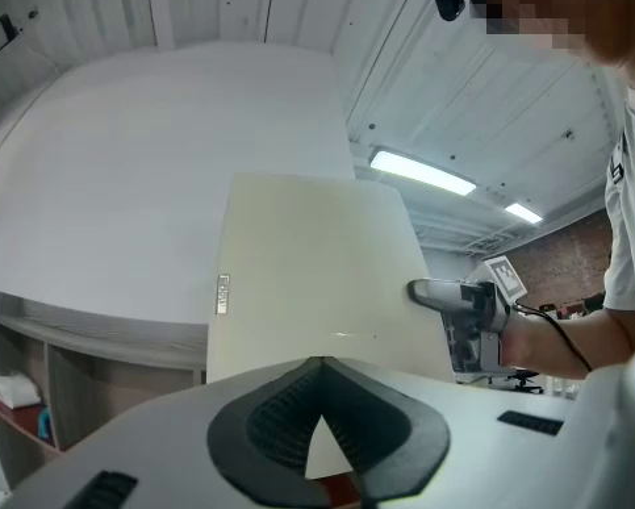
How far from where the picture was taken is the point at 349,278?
0.200 meters

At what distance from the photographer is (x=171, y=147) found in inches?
19.01

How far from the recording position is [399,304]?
0.199 meters

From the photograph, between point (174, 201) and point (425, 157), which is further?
point (425, 157)

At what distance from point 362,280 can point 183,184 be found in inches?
20.55

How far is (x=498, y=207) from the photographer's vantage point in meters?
2.290

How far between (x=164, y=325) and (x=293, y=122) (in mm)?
720

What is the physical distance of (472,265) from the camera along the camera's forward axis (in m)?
4.322

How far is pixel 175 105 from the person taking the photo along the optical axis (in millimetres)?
544

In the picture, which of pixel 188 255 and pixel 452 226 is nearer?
pixel 188 255

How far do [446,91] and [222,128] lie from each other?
168.9cm

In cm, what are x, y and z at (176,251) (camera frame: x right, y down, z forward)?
(-32.0, -0.6, 39.8)

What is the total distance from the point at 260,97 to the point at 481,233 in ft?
14.159

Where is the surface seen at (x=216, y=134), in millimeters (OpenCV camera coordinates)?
(-321, -380, 535)

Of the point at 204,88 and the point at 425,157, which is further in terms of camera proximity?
the point at 425,157

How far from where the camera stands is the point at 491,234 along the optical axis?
3240 mm

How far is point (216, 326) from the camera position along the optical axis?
0.158 metres

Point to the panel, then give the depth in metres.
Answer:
(318,267), 0.199 metres
